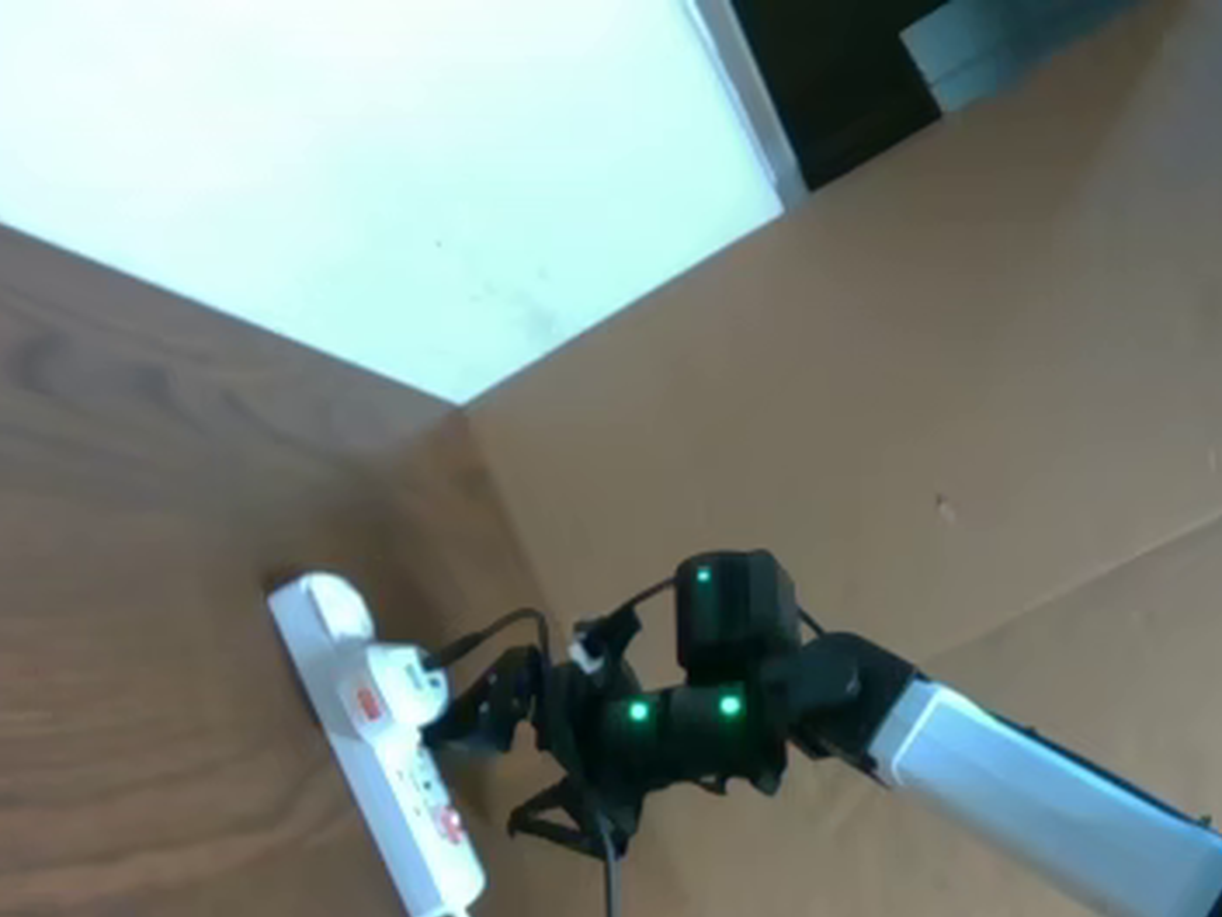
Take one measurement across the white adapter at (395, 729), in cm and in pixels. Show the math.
Physical size ≈ 20.5 cm
Edges: (323, 574), (474, 899)
Size in pixels = √((474 − 323)² + (899 − 574)²) = 358 px
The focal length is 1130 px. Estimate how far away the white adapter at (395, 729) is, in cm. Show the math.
Distance from the camera = focal length × physical size ÷ size in pixels = 1130 × 20.5 ÷ 358 = 64.7 cm
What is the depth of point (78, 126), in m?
0.540
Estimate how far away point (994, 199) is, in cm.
94.1
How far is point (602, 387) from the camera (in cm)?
104.4
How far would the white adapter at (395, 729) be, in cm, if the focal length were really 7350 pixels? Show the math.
Distance from the camera = focal length × physical size ÷ size in pixels = 7350 × 20.5 ÷ 358 = 420.9 cm
